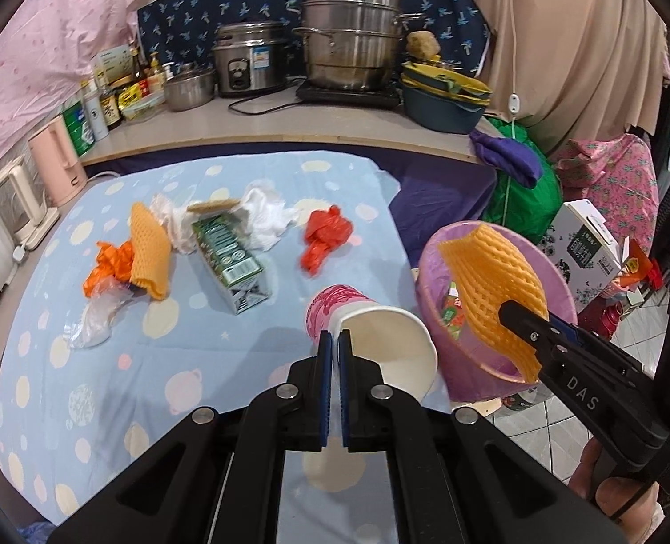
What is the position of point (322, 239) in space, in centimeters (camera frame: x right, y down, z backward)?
(-1.5, -3.8, -32.1)

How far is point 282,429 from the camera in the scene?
6.8 cm

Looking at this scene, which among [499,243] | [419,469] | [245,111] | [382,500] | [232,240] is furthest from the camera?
[245,111]

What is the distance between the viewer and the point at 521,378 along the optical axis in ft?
0.705

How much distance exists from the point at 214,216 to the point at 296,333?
6.85 inches

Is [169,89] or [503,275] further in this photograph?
[169,89]

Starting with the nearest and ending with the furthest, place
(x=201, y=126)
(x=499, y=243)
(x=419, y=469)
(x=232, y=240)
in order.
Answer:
(x=419, y=469), (x=499, y=243), (x=232, y=240), (x=201, y=126)

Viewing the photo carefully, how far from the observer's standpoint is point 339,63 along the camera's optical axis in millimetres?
552

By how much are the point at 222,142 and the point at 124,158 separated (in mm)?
331

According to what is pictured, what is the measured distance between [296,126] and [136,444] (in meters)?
0.621

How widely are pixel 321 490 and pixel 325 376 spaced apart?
172 millimetres

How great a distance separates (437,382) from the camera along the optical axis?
0.250 m

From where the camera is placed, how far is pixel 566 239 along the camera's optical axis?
0.598 meters

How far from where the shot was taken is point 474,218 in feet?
2.397

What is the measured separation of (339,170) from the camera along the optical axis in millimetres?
468

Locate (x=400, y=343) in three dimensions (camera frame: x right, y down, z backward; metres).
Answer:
(0.036, 0.039, -0.144)

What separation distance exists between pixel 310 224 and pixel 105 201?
1.513ft

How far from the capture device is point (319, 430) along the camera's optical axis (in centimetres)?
6.8

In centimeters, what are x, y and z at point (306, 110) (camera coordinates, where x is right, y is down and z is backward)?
(-7.2, -40.7, -60.4)

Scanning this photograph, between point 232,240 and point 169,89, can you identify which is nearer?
point 232,240

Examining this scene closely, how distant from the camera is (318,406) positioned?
7.6 centimetres
